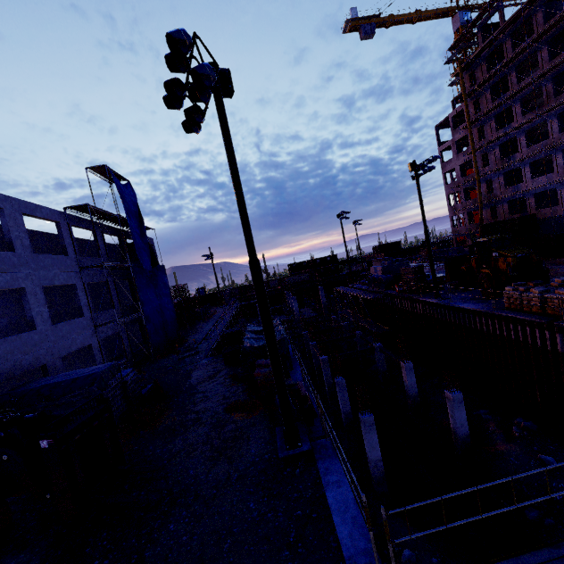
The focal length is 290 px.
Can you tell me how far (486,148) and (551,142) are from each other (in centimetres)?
959

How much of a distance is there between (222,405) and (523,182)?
155 ft

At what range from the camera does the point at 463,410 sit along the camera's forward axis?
15282 millimetres

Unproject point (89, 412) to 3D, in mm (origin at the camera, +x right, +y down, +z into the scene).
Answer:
(-5298, 3611, 7870)

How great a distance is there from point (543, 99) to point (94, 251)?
5996 cm

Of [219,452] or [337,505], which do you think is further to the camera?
[219,452]

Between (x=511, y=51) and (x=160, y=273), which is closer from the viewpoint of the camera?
(x=160, y=273)

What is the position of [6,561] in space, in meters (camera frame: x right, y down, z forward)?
(-6.48, 6.60, 6.71)

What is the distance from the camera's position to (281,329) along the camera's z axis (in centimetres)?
1639

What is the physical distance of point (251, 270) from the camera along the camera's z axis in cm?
848

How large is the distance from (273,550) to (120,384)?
35.1 feet

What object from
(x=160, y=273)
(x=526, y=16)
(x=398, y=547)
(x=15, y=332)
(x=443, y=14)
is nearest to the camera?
(x=398, y=547)

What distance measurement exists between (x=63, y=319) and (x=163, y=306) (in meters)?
7.96

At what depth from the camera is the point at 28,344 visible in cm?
1386

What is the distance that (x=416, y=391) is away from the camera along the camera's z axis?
20.3 meters

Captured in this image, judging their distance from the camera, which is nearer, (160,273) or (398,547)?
(398,547)

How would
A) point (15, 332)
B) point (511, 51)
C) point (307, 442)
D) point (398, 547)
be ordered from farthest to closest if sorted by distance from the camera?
point (511, 51)
point (15, 332)
point (398, 547)
point (307, 442)

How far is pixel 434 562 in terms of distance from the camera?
11.4m

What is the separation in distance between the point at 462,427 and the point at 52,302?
28.4 metres

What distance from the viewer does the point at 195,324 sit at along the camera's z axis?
38536mm

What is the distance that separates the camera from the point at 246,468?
8131 millimetres

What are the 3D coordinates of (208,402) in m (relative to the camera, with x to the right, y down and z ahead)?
(-3.37, 5.56, 13.08)

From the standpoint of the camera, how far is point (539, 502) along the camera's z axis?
40.1ft
